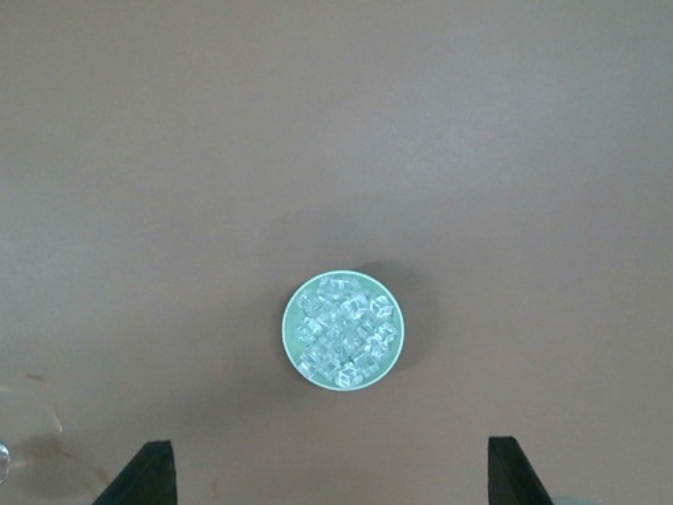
**Question:** What's the distance to the ice at (x=341, y=334) from the camera position?
**Answer:** 60.2 cm

**Question:** In this picture, how far from the camera is the point at (x=19, y=187)?
**Answer:** 65.2 cm

**Question:** camera to the point at (x=352, y=136) distance pls
**Answer:** 61.3 cm

**Question:** What's the depth to the point at (x=222, y=153)?
**Answer:** 62.7 cm

**Question:** Find the distance between the point at (x=359, y=405) and the camera.
**Answer:** 64.0 cm

